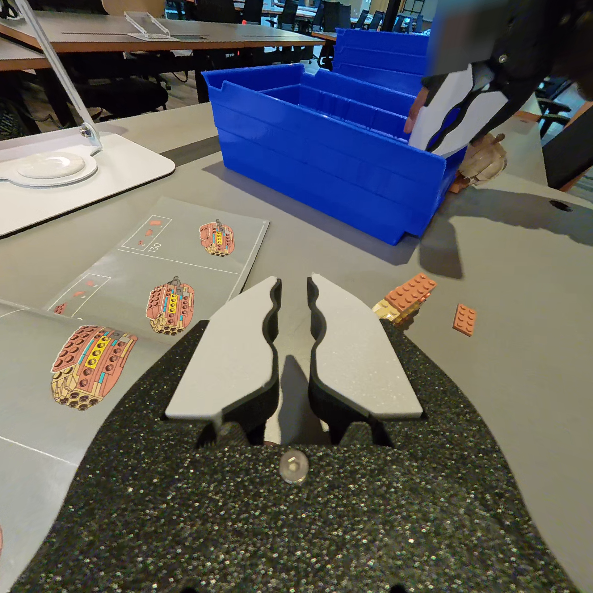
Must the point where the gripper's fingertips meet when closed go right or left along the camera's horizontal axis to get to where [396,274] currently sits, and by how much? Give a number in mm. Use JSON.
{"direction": "right", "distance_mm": 106}

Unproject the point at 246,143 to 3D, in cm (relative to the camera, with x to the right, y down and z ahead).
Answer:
(-6.1, -19.0, 30.8)

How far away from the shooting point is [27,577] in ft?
0.132

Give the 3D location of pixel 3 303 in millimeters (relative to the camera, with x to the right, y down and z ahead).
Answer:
(-170, 4, 144)

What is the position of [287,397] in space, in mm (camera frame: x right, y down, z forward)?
(-6, 68, 167)

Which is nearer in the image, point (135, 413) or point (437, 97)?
point (135, 413)

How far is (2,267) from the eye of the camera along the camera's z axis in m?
0.202

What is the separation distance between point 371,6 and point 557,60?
738.6cm

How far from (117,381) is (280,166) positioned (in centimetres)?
27.9

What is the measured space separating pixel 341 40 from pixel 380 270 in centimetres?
64.3

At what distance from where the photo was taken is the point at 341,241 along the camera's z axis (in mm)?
284

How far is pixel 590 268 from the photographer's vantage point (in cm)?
31.5

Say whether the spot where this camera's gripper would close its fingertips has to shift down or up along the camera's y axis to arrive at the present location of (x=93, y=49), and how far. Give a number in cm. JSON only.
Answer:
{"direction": "up", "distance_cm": 110.1}

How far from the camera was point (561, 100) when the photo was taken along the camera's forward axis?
3440 millimetres

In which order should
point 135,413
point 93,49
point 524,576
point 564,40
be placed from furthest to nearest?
point 93,49 > point 564,40 > point 135,413 > point 524,576

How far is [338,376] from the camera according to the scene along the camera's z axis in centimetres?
7.3

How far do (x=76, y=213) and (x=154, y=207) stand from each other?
7.3 cm

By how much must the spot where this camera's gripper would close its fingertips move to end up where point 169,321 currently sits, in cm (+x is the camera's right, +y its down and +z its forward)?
(-9.2, 2.8, 3.7)

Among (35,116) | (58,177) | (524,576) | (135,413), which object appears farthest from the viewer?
(35,116)

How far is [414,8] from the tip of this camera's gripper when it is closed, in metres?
7.884

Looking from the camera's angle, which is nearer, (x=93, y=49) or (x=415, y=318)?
(x=415, y=318)

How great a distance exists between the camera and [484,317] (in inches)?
9.37

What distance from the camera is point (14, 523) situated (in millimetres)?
100

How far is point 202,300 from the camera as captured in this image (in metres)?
0.200

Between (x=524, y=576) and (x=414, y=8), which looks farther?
(x=414, y=8)

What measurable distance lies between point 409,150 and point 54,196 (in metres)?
0.355

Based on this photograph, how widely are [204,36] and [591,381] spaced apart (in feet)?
7.829
